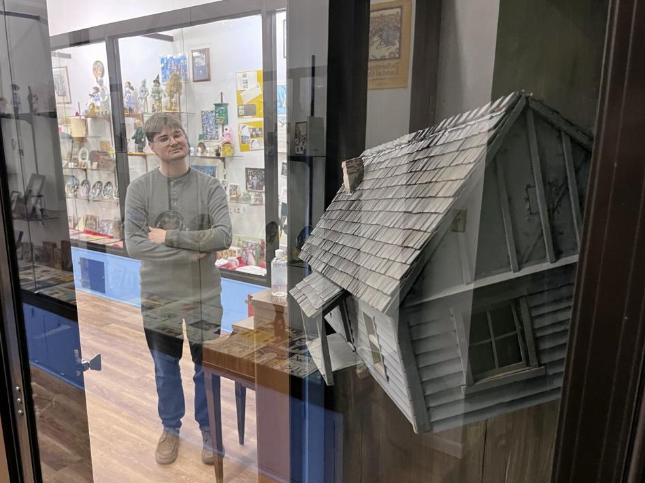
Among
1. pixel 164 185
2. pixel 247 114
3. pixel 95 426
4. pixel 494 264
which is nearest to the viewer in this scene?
pixel 494 264

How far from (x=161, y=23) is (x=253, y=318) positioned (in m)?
0.68

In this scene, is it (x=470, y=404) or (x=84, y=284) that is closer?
(x=470, y=404)

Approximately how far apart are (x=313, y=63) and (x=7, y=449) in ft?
3.30

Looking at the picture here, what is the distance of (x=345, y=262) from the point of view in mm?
611

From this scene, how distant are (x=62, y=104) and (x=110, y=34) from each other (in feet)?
0.66

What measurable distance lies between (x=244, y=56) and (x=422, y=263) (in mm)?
605

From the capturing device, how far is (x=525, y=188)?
44cm

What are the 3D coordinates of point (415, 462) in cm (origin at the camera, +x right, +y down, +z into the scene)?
(13, 31, 66)

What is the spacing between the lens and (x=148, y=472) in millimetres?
1279

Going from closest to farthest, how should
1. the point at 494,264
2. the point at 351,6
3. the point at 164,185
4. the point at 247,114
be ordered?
the point at 494,264 < the point at 351,6 < the point at 247,114 < the point at 164,185

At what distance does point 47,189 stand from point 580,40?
1014 millimetres

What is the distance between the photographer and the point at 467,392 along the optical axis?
0.51 m

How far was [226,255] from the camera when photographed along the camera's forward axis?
104 centimetres

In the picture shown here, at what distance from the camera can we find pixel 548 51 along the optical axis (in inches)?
15.9

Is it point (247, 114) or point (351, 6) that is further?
point (247, 114)

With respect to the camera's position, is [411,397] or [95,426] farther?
[95,426]

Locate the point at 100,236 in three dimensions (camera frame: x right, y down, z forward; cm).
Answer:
(-58, -1, 122)

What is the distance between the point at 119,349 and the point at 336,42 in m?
1.06

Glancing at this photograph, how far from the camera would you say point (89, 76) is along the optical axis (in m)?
1.14

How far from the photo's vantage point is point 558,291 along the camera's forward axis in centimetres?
41

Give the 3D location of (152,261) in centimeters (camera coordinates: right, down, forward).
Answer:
(-43, 5, 119)

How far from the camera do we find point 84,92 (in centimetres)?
114
